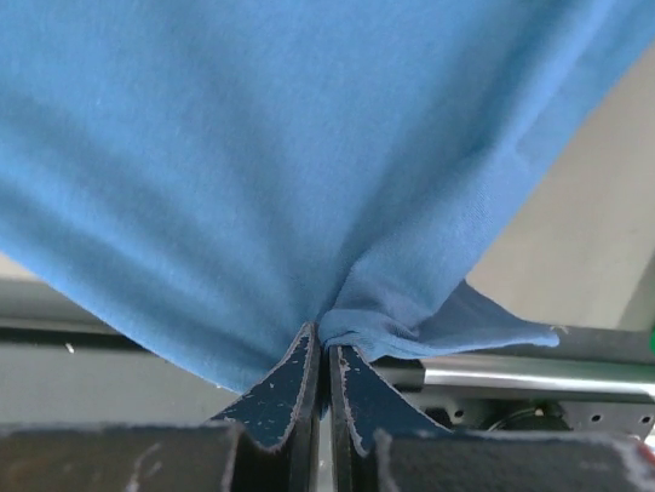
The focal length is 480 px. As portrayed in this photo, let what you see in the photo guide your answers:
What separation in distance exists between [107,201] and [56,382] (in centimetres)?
12.5

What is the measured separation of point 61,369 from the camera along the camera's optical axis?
26.3 cm

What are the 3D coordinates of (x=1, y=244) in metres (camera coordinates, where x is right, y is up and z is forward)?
(-0.141, 0.001, 0.207)

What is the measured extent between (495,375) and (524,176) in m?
0.134

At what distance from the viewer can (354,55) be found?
0.677ft

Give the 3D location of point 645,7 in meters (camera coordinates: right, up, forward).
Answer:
(0.141, 0.105, 0.208)

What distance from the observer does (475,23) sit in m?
0.207

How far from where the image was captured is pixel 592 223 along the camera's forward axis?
0.256 metres

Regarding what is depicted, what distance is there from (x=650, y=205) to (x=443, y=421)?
17.4cm

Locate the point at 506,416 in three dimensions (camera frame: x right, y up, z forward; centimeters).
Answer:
(11.3, -10.7, 29.0)

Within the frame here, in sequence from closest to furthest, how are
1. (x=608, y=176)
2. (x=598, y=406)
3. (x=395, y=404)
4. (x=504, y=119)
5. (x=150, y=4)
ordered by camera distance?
1. (x=395, y=404)
2. (x=150, y=4)
3. (x=504, y=119)
4. (x=608, y=176)
5. (x=598, y=406)

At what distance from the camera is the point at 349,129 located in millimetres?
217

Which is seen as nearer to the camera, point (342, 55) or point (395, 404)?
point (395, 404)

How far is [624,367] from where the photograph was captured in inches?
12.08

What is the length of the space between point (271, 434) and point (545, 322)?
0.846ft

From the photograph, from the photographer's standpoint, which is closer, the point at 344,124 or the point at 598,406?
the point at 344,124

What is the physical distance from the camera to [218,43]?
0.198 metres

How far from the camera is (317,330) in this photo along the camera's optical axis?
134 millimetres

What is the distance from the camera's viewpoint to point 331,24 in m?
0.200

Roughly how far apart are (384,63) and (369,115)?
0.023 m

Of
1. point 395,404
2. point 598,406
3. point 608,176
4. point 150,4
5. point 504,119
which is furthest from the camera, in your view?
point 598,406

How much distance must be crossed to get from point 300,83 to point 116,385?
0.197 metres
